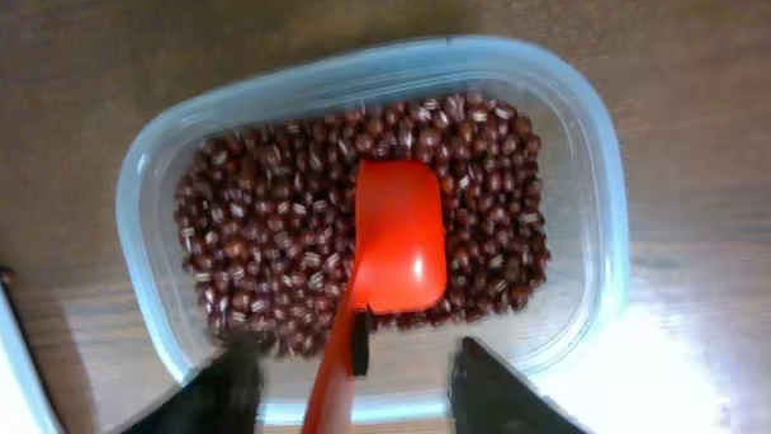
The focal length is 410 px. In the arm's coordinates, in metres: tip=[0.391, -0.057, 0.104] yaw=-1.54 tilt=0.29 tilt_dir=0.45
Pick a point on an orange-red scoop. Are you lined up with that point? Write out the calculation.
Orange-red scoop: at (401, 231)
Spot straight below the gripper: (360, 355)
Offset right in the image ≈ 0.008 m
Offset up in the image ≈ 0.020 m
Image right, in the arm's axes = (cos(yaw), sin(yaw)) = (cos(-1.54), sin(-1.54)) = (0.031, -1.000)
Image up, in the arm's axes = (-sin(yaw), cos(yaw)) = (1.000, 0.031)
Move = offset right * image right + offset up * image up = 0.008 * (0.031, -1.000) + 0.020 * (1.000, 0.031) = (0.020, -0.007) m
Target = tip + move = (0.391, -0.057) + (0.020, -0.007) = (0.411, -0.064) m
Distance to move = sqrt(0.020^2 + (-0.007)^2) = 0.021 m
Lined up (within 0.02 m)? 0.021 >= 0.02, so no
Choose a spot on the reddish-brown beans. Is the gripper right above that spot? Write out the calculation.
Reddish-brown beans: at (264, 231)
Spot straight below the gripper: (360, 355)
Offset right in the image ≈ -0.043 m
Offset up in the image ≈ 0.016 m
Image right, in the arm's axes = (cos(yaw), sin(yaw)) = (cos(-1.54), sin(-1.54)) = (0.031, -1.000)
Image up, in the arm's axes = (-sin(yaw), cos(yaw)) = (1.000, 0.031)
Move = offset right * image right + offset up * image up = -0.043 * (0.031, -1.000) + 0.016 * (1.000, 0.031) = (0.015, 0.043) m
Target = tip + move = (0.391, -0.057) + (0.015, 0.043) = (0.406, -0.014) m
Distance to move = sqrt(0.015^2 + 0.043^2) = 0.046 m
Lined up (within 0.02 m)? 0.046 >= 0.02, so no
